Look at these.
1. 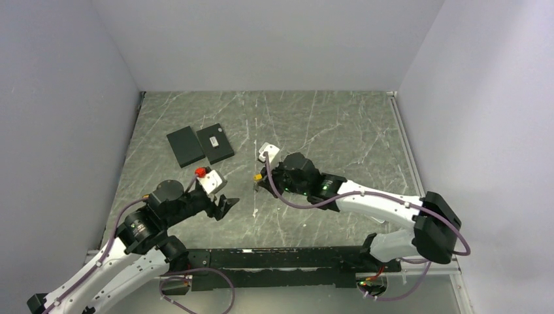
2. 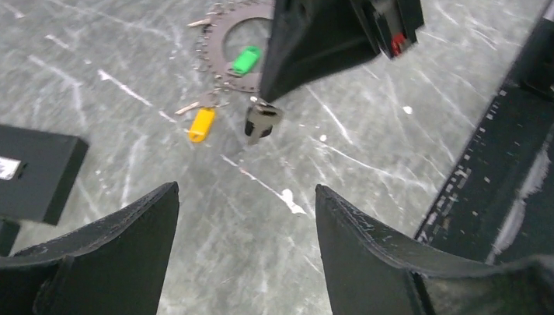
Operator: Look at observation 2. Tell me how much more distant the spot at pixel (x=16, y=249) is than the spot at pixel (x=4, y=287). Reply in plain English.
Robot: Around 30.0 cm deeper.
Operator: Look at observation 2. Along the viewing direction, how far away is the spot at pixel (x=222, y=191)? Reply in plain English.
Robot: Estimated at 36.7 cm.
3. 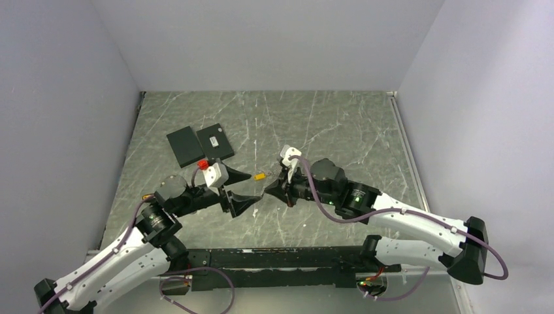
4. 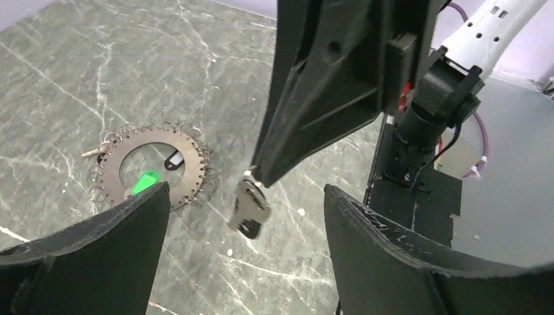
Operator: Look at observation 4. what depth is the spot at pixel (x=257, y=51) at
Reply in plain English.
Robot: I'd say 64.4 cm.
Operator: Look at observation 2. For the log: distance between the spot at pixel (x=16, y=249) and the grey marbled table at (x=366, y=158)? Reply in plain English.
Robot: Around 39.5 cm, point to point.
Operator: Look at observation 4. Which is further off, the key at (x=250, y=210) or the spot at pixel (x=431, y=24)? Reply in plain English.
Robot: The key at (x=250, y=210) is the more distant one.
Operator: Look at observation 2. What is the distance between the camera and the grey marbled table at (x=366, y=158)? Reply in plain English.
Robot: I'd estimate 37.8 cm.
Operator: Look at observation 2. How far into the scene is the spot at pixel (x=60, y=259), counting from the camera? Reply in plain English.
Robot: It's about 6.5 cm away.
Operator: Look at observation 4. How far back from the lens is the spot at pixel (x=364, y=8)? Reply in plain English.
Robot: Estimated at 13.3 cm.
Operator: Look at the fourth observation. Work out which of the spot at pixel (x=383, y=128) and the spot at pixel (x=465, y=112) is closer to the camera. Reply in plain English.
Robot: It looks like the spot at pixel (x=465, y=112) is nearer.
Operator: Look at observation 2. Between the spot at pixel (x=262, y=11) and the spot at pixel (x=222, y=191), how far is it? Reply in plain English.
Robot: 25.7 cm
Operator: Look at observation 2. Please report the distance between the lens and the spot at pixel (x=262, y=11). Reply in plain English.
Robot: It's about 45.8 cm away.
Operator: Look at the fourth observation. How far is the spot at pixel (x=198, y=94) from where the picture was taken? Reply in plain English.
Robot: Estimated at 55.0 cm.
